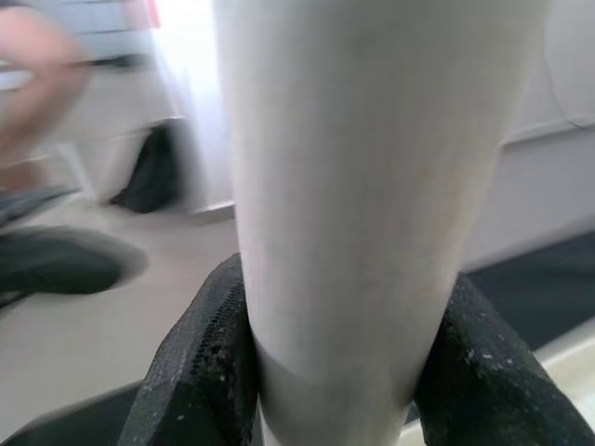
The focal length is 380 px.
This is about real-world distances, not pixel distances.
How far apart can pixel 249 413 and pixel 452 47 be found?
6.6cm

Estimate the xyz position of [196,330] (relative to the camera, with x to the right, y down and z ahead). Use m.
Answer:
(-0.017, 0.018, 0.062)

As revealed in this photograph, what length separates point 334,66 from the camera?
0.04 m

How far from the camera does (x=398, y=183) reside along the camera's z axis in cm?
4.8

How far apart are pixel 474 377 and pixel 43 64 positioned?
1.09 metres

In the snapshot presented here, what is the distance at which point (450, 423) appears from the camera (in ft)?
0.20

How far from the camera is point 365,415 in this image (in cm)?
6.6

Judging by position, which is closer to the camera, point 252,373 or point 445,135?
point 445,135

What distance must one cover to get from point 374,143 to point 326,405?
45 mm

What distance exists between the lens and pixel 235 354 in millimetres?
61

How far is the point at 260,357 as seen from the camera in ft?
0.22

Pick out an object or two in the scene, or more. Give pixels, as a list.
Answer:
- leg (344, 186)

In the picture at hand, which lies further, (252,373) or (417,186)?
(252,373)

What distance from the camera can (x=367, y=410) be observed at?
65 millimetres

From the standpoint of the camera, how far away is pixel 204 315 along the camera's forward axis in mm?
64

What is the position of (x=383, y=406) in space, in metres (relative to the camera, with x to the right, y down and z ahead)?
(0.015, 0.033, 0.066)
